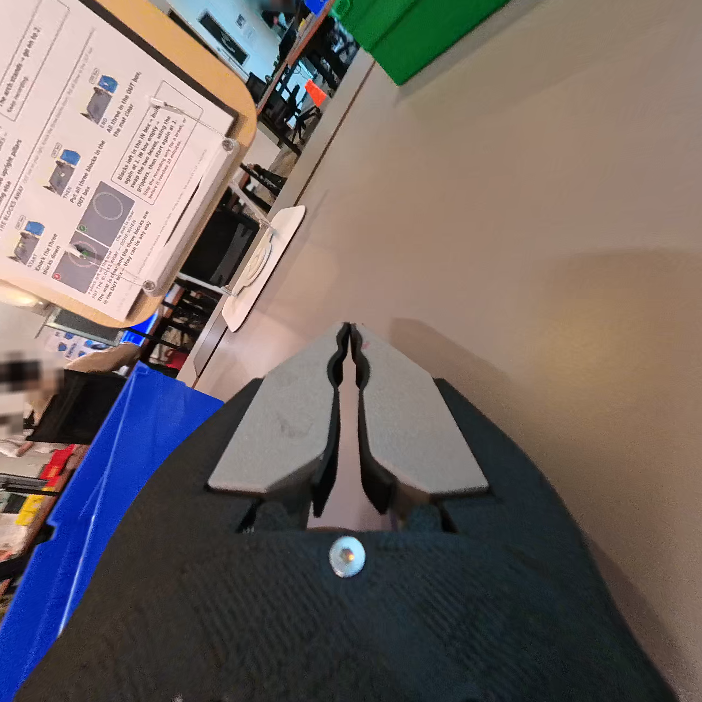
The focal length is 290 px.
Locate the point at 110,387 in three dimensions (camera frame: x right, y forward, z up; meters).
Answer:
(-1.426, 1.745, -0.213)

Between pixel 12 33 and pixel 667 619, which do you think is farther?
pixel 12 33

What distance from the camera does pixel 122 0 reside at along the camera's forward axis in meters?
0.306

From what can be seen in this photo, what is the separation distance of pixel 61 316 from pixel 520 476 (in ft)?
7.074

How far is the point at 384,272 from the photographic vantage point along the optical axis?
9.14 inches

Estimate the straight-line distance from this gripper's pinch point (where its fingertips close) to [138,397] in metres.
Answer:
0.217

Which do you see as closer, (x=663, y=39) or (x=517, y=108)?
(x=663, y=39)

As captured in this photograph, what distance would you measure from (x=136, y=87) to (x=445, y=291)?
415 mm

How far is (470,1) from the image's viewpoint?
0.264 meters

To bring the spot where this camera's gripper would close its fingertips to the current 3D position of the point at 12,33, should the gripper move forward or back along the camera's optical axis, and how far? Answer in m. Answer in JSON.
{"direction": "forward", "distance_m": 0.138}

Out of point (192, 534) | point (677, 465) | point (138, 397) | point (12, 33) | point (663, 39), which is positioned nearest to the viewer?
point (192, 534)

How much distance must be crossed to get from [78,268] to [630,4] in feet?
1.694

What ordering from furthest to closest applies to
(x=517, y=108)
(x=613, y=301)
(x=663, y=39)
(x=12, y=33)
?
1. (x=12, y=33)
2. (x=517, y=108)
3. (x=663, y=39)
4. (x=613, y=301)

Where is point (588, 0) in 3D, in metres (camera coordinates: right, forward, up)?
(0.150, 0.186, 0.222)

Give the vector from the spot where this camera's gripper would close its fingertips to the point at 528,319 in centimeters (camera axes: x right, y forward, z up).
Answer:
(8.1, -1.9, 0.0)

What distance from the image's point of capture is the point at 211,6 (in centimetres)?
492.9

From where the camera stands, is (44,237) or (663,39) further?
(44,237)

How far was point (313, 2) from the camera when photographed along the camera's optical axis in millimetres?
2217

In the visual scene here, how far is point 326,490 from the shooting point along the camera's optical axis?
17.9 cm

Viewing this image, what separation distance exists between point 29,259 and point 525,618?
506 millimetres

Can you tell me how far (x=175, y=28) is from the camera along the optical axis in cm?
32.3

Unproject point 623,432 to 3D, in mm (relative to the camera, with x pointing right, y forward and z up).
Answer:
(89, 96, -27)

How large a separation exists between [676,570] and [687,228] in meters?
0.111

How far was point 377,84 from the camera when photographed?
43.8 cm

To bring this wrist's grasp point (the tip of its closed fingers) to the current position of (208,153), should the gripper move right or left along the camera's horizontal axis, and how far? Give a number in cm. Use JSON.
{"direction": "left", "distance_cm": 16.9}

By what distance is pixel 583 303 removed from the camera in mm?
120

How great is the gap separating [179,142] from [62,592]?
18.76 inches
